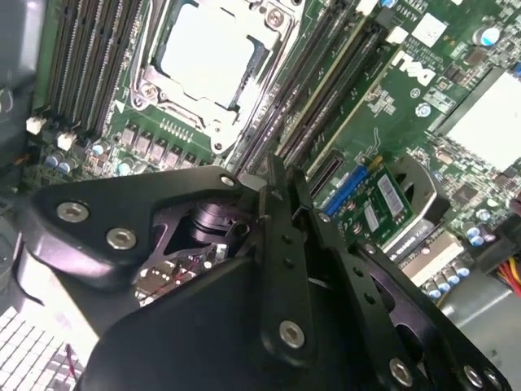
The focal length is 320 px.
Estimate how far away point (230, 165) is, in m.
0.21
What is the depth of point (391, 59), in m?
0.14
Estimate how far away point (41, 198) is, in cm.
7.0
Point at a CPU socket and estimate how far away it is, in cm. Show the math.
Location: (217, 54)
Opposite edges: (161, 22), (271, 83)
Apparent size = √((271 - 161)² + (83 - 22)²) = 126 px
Real size ≈ 6.7 cm
Distance from the camera = focal length · real size / apparent size = 320 · 6.7 / 126 = 17.0 cm
